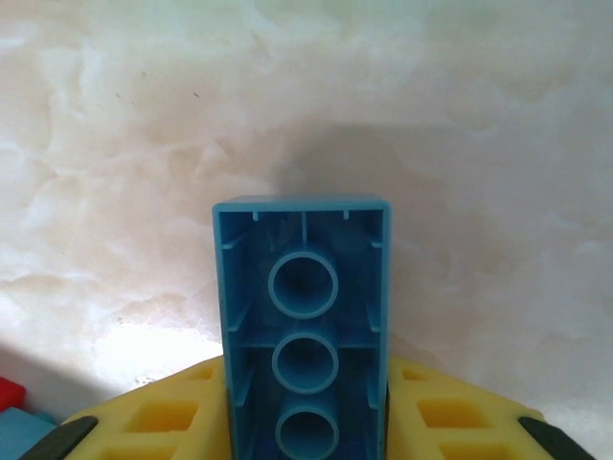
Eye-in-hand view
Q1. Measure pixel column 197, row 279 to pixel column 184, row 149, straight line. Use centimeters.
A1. 3.4

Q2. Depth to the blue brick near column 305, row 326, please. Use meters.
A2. 0.080

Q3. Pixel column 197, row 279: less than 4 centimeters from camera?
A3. no

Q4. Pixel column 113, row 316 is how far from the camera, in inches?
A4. 4.2

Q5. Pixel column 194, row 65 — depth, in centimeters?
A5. 9.3

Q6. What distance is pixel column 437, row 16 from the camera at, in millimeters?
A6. 84

